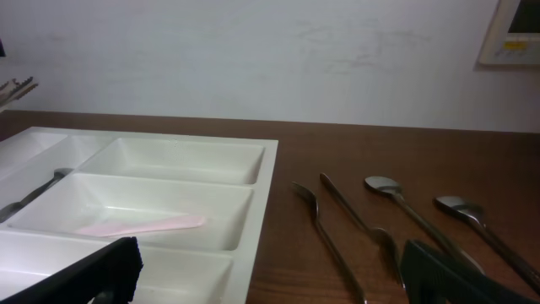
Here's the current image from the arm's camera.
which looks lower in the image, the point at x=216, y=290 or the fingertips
the point at x=216, y=290
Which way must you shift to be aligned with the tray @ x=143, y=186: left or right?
left
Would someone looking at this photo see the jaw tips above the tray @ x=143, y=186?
no
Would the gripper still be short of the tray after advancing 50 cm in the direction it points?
no
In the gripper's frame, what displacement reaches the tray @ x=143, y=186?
left 16.0 cm; down 11.5 cm; forward 22.6 cm
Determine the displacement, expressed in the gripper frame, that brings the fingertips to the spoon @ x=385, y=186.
right 17.1 cm; down 14.3 cm; forward 27.4 cm
